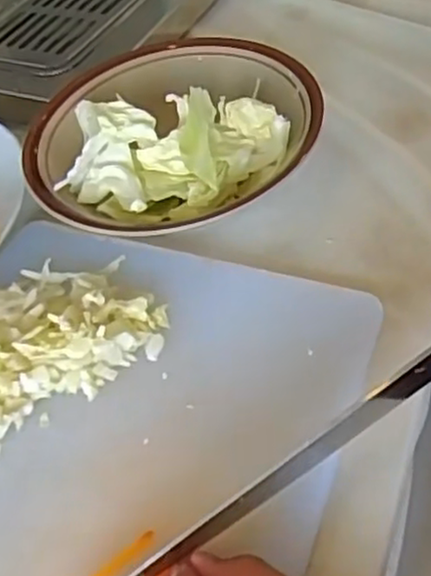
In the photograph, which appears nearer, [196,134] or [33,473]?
[33,473]

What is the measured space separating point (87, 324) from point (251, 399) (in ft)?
0.301

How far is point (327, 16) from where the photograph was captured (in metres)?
0.541

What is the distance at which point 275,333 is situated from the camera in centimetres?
36.1

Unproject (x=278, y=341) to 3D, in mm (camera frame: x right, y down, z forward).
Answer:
(33, 26, 357)

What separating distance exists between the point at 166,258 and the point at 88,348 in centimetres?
6.8

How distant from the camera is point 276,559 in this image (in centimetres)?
30.3

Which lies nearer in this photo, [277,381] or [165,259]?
[277,381]

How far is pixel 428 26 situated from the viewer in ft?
1.666

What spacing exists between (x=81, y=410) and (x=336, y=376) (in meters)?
0.123

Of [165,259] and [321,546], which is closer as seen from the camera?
[321,546]

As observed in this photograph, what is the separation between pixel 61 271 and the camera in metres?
0.408

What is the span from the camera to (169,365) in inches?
14.26

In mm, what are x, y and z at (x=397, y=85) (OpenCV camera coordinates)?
(135, -150, 477)

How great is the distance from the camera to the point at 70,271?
40.9cm

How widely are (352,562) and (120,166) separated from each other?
23.7 centimetres

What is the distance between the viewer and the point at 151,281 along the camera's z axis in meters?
0.395

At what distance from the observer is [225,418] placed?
13.39 inches

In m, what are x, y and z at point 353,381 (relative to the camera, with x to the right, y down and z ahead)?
(0.068, 0.044, 0.338)

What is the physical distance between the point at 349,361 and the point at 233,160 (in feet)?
0.452

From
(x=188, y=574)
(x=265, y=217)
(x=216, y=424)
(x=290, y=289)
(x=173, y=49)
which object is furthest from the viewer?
(x=173, y=49)

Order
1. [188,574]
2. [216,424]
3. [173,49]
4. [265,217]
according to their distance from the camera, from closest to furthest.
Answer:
[188,574] → [216,424] → [265,217] → [173,49]

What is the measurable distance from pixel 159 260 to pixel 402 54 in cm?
25.9
